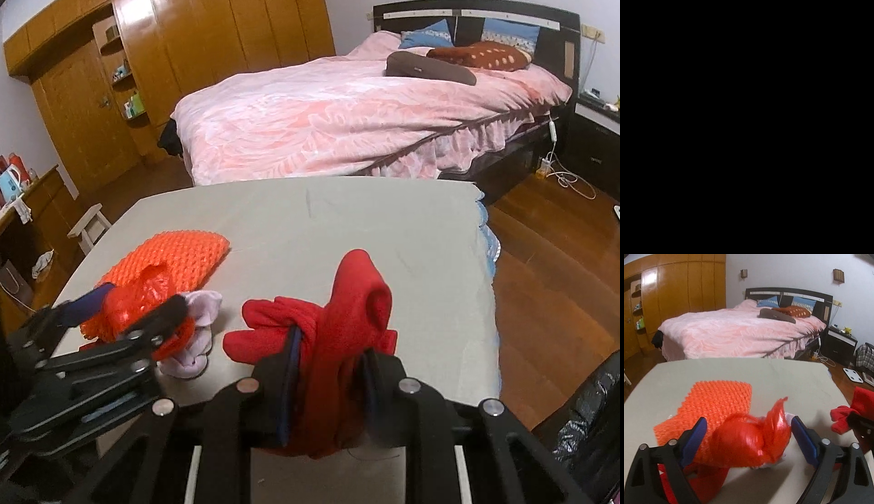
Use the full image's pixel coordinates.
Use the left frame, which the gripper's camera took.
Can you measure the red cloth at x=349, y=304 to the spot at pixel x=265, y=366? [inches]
1.5

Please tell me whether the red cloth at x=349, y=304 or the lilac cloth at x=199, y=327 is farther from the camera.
lilac cloth

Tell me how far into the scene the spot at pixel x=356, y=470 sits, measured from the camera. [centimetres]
11.5

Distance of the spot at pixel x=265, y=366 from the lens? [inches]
3.4

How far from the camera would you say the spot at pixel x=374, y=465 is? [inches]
4.5

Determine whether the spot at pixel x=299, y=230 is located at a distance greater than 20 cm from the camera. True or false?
true

